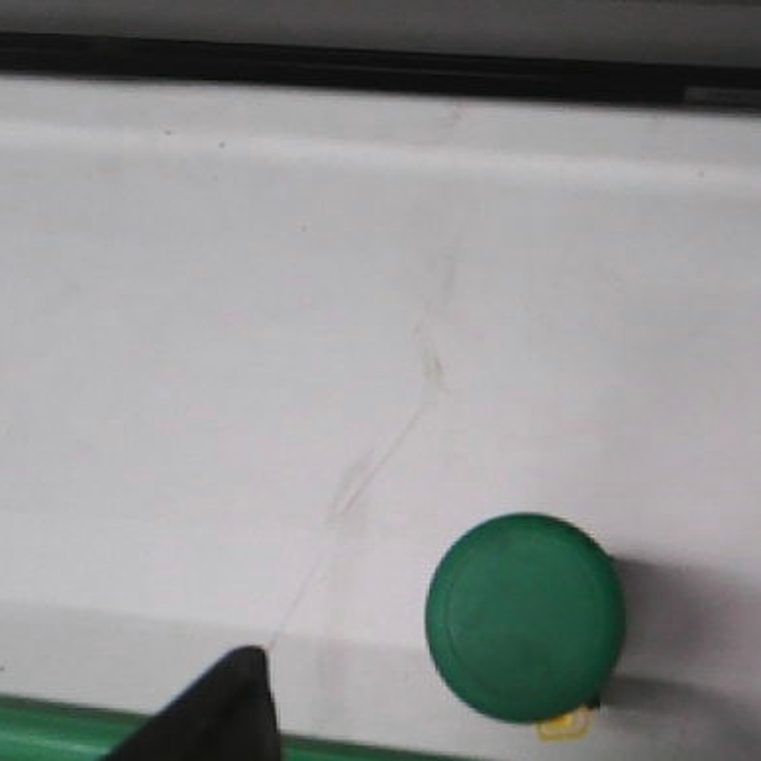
In camera coordinates, the green button located at [524, 603] has a depth of 7.3 inches.
The real-world width of the green button located at [524, 603] is close to 1.5 inches.
